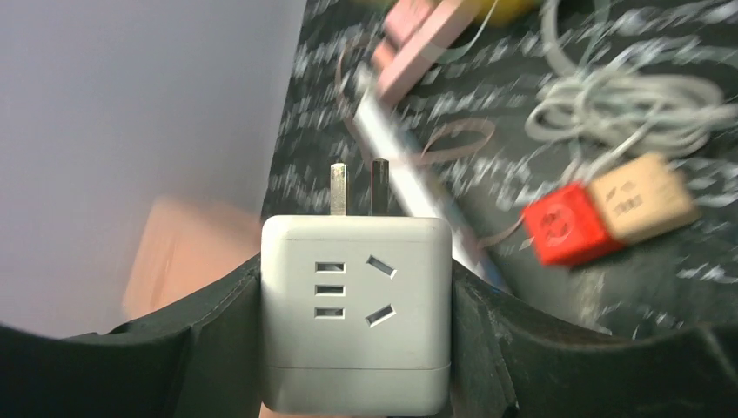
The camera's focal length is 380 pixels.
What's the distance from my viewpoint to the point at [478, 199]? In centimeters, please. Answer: 46.3
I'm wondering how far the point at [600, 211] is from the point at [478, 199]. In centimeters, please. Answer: 15.4
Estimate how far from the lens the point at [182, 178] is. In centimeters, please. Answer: 66.0
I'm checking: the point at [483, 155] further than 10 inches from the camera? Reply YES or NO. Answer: YES
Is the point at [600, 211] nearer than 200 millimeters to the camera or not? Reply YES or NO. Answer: NO
